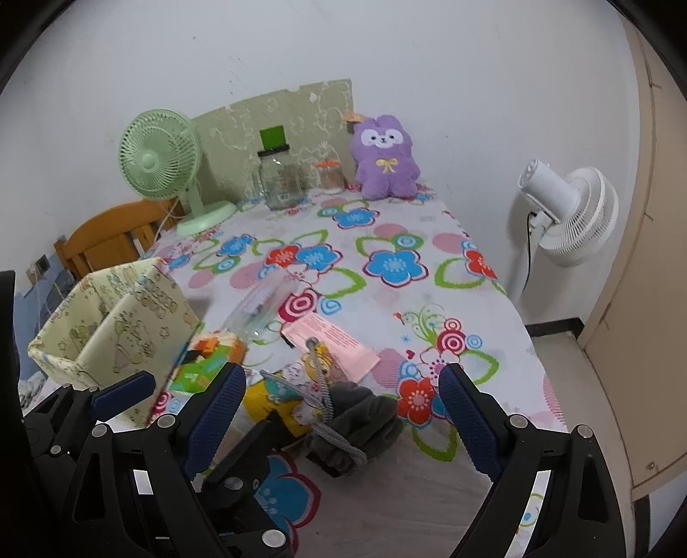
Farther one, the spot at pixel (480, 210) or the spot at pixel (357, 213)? The spot at pixel (480, 210).
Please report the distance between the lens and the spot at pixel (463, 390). 8.9 cm.
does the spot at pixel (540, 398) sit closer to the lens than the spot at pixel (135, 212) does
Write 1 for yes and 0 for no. 1
